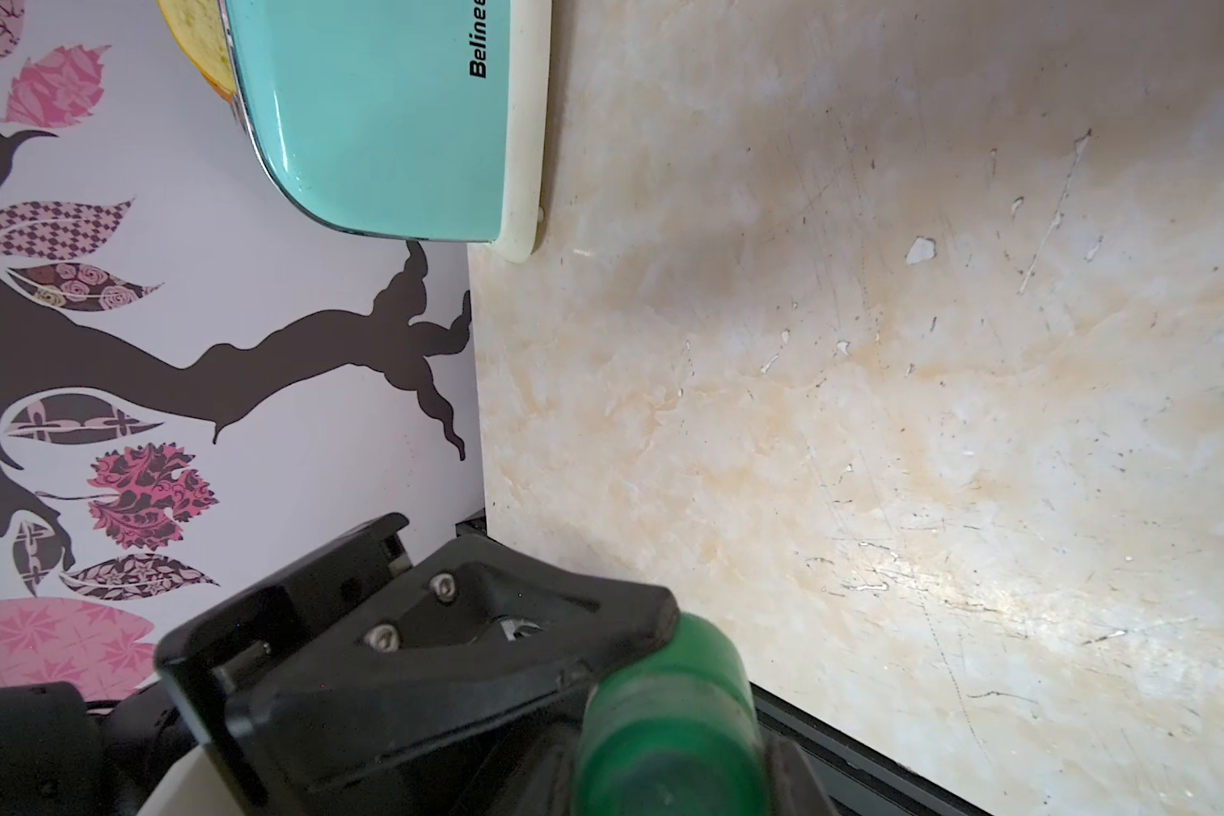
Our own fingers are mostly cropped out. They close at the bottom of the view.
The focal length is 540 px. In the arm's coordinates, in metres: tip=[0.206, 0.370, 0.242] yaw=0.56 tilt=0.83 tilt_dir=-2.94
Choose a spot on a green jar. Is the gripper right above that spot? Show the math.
Green jar: at (673, 776)
Going straight down, the gripper lands at: (664, 777)
Gap right in the picture ≈ 0.007 m
Gap up in the picture ≈ 0.007 m
Picture right, in the arm's axes = (cos(yaw), sin(yaw)) = (cos(0.56), sin(0.56)) = (0.847, 0.531)
Picture up, in the arm's axes = (-sin(yaw), cos(yaw)) = (-0.531, 0.847)
Move = gap right * picture right + gap up * picture up = 0.007 * (0.847, 0.531) + 0.007 * (-0.531, 0.847) = (0.002, 0.010) m
Goal = tip + move = (0.206, 0.370) + (0.002, 0.010) = (0.208, 0.380) m
Distance to move = sqrt(0.002^2 + 0.010^2) = 0.010 m
Lined up (within 0.02 m)? 0.010 < 0.02, so yes
